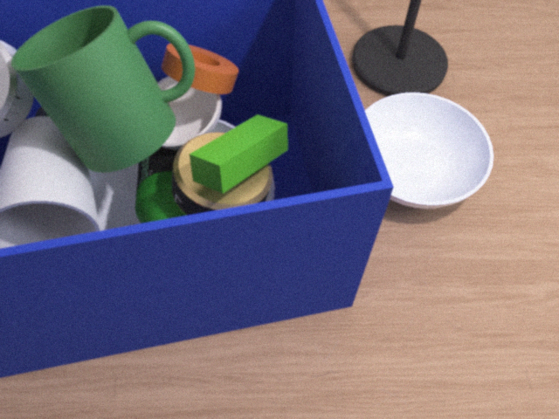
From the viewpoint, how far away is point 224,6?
1.737 ft

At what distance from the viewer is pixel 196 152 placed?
43.6cm

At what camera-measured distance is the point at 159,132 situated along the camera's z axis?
0.441 meters

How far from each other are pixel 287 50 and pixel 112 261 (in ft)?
1.056

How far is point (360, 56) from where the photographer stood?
2.367 feet

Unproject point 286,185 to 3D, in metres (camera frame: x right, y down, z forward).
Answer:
(0.007, -0.027, 0.631)

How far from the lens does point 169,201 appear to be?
490 mm

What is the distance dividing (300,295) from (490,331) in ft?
0.650

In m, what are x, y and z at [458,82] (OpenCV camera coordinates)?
(0.231, -0.163, 0.720)

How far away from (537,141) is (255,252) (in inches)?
17.07

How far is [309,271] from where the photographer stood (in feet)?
1.521

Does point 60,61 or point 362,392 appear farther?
point 362,392

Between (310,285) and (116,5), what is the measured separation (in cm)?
30.4

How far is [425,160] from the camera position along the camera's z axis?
65.1 cm

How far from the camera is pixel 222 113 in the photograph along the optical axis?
0.658 m

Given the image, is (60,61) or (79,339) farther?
(79,339)

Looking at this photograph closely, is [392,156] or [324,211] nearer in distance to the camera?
[324,211]
